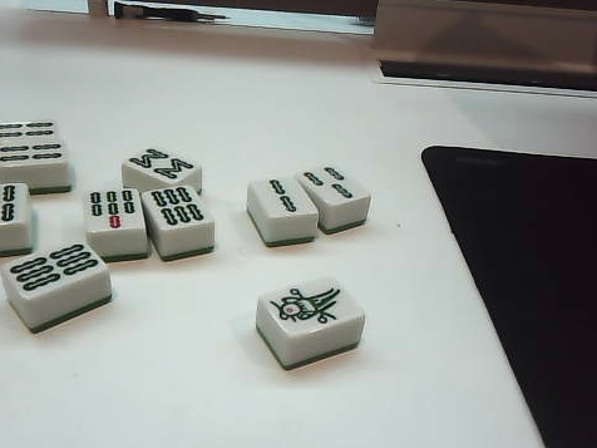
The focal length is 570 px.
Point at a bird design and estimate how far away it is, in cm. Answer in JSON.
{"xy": [292, 310], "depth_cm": 26.7}
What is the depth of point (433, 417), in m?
0.251
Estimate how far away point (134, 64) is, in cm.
56.5
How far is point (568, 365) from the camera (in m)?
0.279
